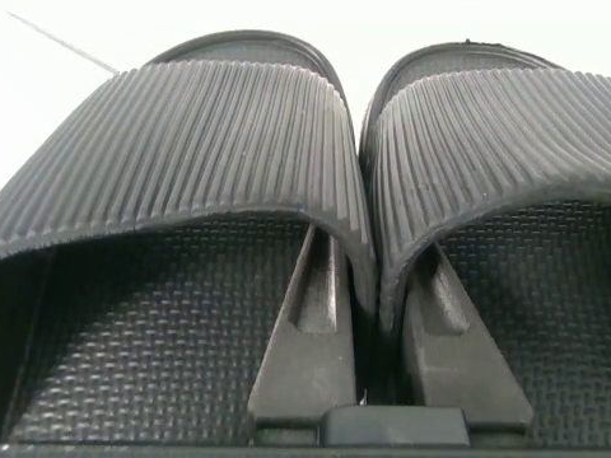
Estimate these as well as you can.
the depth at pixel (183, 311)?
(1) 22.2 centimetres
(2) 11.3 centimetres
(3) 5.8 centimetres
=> (2)
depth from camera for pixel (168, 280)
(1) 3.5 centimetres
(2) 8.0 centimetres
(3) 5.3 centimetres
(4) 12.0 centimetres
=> (4)
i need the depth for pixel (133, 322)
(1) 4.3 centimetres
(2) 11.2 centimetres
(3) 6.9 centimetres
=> (2)
